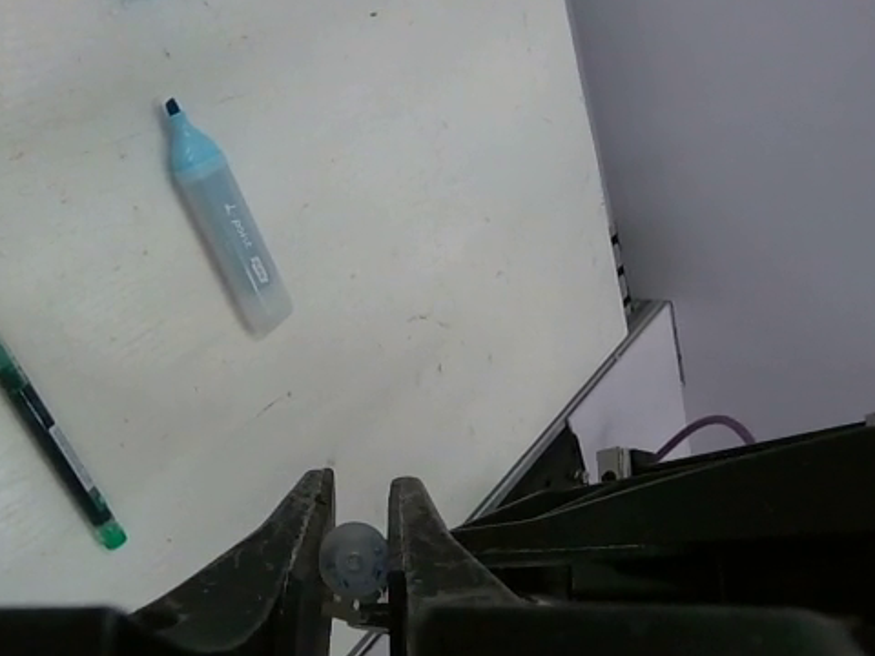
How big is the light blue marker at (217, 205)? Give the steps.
True size ≈ 10.5 cm
Opposite edges: (166, 103), (277, 325)
Size in the image = √((277 − 166)² + (325 − 103)²) = 248 px
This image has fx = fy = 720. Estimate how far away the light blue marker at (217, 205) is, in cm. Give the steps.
Depth = focal length × true size / size in the image = 720 × 10.5 / 248 = 30.5 cm
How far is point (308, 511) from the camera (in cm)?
11.6
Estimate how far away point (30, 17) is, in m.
0.252
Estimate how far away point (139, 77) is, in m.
0.283
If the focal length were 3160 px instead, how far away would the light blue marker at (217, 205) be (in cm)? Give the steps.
Depth = focal length × true size / size in the image = 3160 × 10.5 / 248 = 133.8 cm
